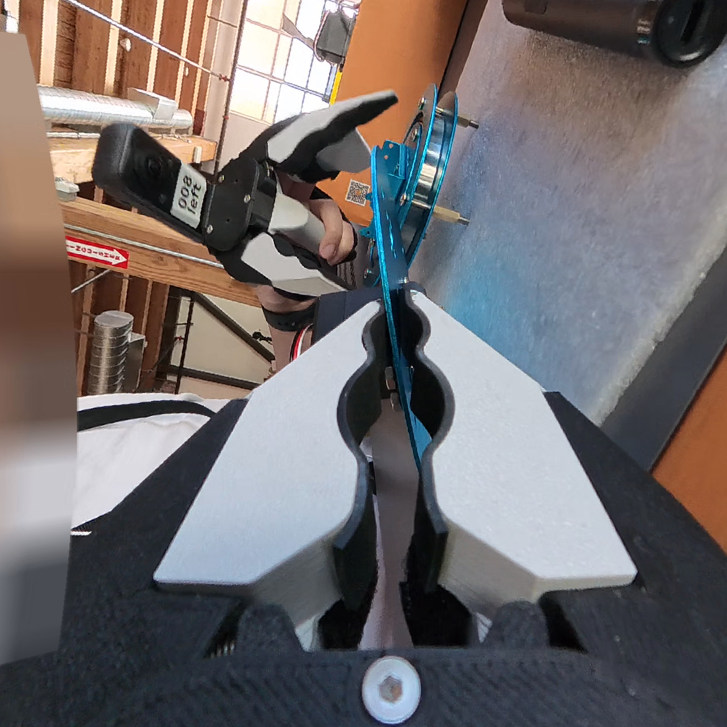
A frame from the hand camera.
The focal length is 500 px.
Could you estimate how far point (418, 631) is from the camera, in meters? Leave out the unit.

0.180

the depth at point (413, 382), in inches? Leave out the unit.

4.3

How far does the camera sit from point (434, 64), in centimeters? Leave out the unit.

42.3

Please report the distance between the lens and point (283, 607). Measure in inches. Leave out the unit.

2.7

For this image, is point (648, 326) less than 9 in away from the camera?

yes

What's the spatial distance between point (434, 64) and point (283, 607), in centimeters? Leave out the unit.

46.6

